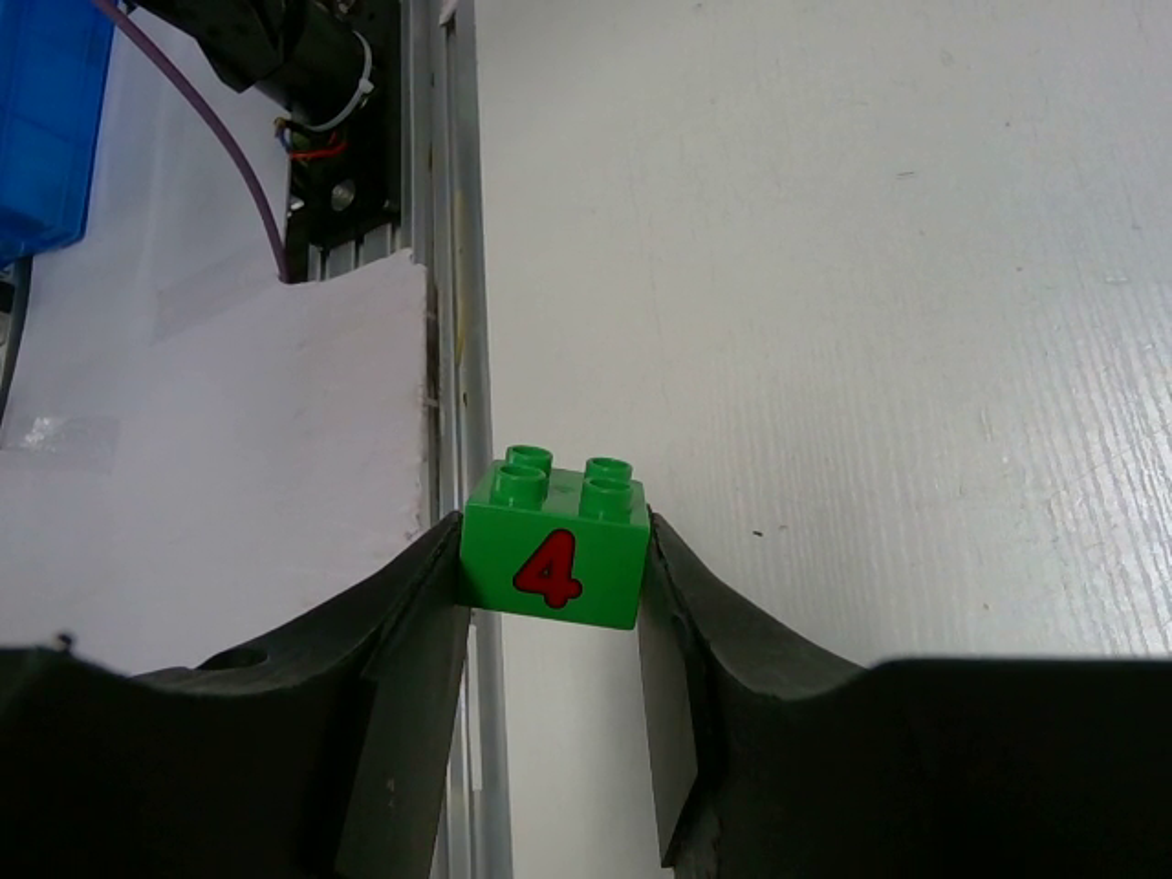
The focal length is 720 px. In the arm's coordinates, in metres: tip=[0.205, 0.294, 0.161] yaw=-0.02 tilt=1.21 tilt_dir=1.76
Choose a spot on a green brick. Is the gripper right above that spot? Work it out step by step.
Green brick: at (552, 541)
Spot straight below the gripper: (556, 530)
Error right in the picture ≈ 0.013 m
Error up in the picture ≈ -0.006 m
Picture right, in the arm's axes = (cos(yaw), sin(yaw)) = (cos(-0.02), sin(-0.02)) = (1.000, -0.020)
Picture up, in the arm's axes = (-sin(yaw), cos(yaw)) = (0.020, 1.000)
Move = error right * picture right + error up * picture up = 0.013 * (1.000, -0.020) + (-0.006) * (0.020, 1.000) = (0.013, -0.006) m
Goal = tip + move = (0.205, 0.294) + (0.013, -0.006) = (0.218, 0.288) m
Length of the move = sqrt(0.013^2 + (-0.006)^2) = 0.014 m
Lined up (within 0.02 m)? 0.014 < 0.02, so yes
